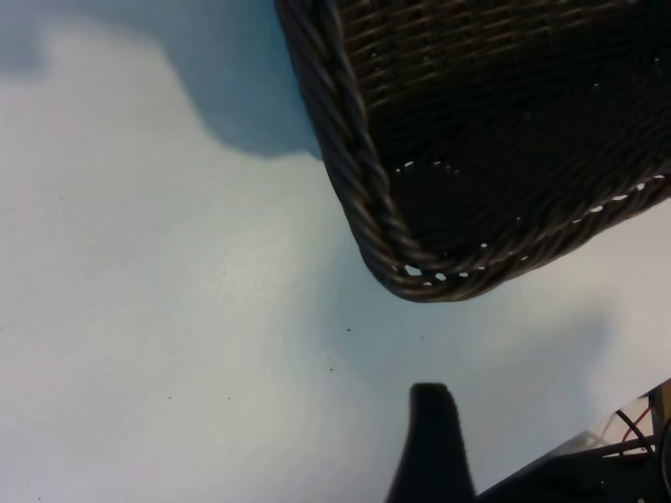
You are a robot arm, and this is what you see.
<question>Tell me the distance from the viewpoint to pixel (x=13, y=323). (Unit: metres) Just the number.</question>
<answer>0.194</answer>
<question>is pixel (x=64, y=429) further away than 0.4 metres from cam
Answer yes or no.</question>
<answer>No</answer>
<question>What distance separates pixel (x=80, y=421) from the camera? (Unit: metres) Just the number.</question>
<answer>0.215</answer>
